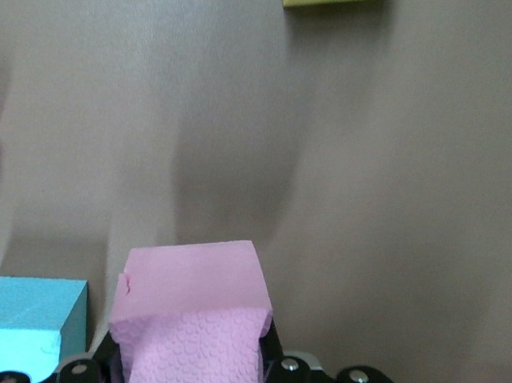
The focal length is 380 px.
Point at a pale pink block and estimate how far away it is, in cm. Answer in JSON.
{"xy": [192, 312], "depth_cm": 12.9}
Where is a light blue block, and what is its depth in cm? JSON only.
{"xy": [24, 323], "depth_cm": 19.8}
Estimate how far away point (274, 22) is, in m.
0.222
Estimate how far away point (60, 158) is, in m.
0.231
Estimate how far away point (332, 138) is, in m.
0.240
